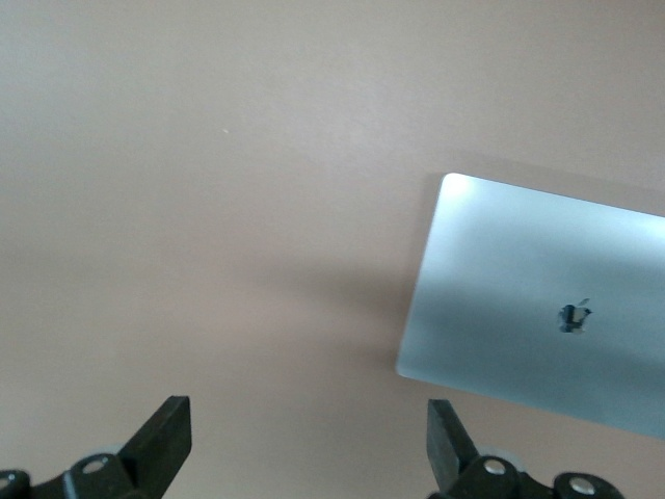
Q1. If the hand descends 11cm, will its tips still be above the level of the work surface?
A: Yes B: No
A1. A

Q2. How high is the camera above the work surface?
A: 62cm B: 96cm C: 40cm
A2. C

